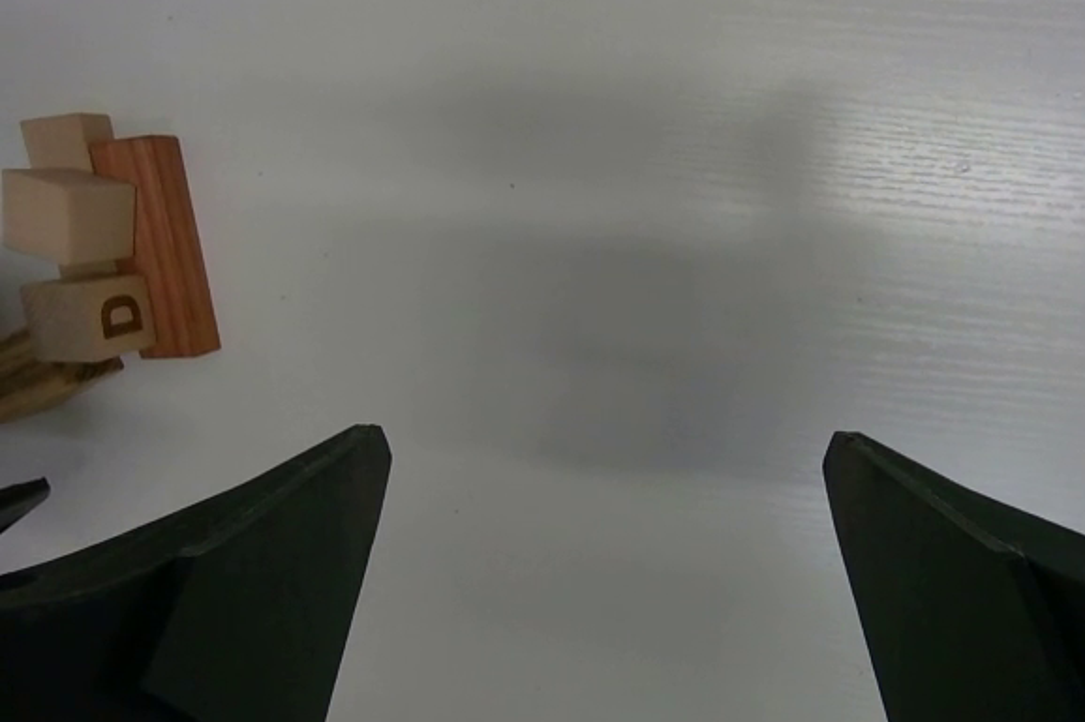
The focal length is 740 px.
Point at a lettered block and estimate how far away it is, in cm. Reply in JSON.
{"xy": [94, 319], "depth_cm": 27.3}
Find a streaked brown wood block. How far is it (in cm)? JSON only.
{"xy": [169, 257], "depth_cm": 29.4}
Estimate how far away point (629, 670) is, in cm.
30.7
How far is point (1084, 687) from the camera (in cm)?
6.9
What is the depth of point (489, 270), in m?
0.279
